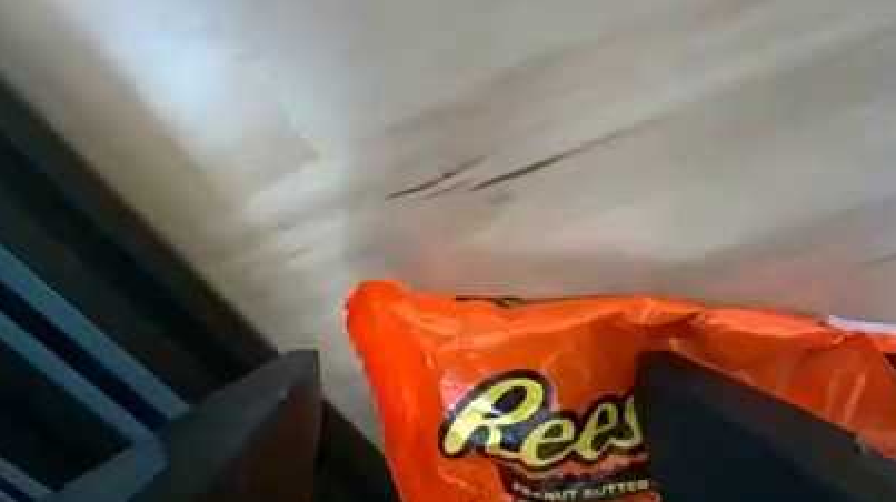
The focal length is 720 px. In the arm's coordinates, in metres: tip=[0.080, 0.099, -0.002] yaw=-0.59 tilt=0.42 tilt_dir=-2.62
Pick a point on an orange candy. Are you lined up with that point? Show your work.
Orange candy: pixel (601, 436)
Going straight down, the gripper lands at: (492, 385)
Gap right in the picture ≈ 0.017 m
Gap up in the picture ≈ -0.003 m
Picture right, in the arm's axes = (cos(yaw), sin(yaw)) = (cos(-0.59), sin(-0.59)) = (0.831, -0.556)
Picture up, in the arm's axes = (-sin(yaw), cos(yaw)) = (0.556, 0.831)
Move = gap right × picture right + gap up × picture up = 0.017 × (0.831, -0.556) + (-0.003) × (0.556, 0.831) = (0.012, -0.012) m
New position = tip + move = (0.080, 0.099) + (0.012, -0.012) = (0.092, 0.087) m
Distance to move = √(0.012² + (-0.012)²) = 0.017 m
Lined up (within 0.02 m)? 0.017 < 0.02, so yes
